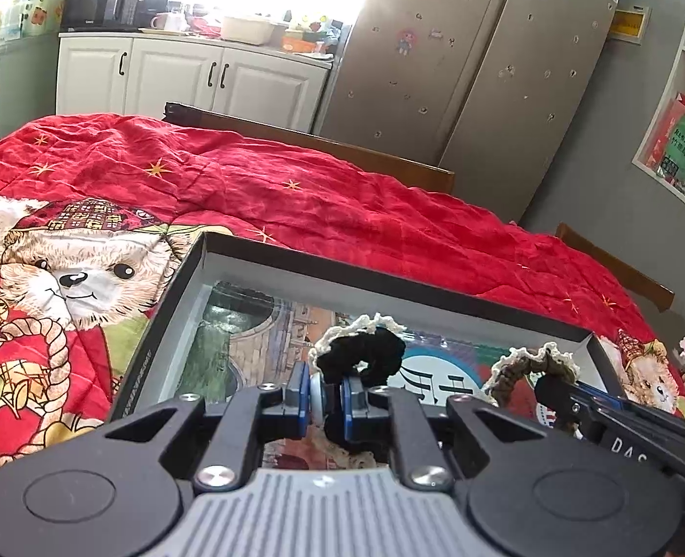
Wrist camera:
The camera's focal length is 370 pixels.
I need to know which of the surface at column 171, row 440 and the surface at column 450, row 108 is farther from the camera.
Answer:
The surface at column 450, row 108 is the farther one.
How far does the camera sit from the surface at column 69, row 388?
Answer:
Roughly 13.4 cm.
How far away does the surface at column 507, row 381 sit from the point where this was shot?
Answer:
Somewhere near 19.8 cm.
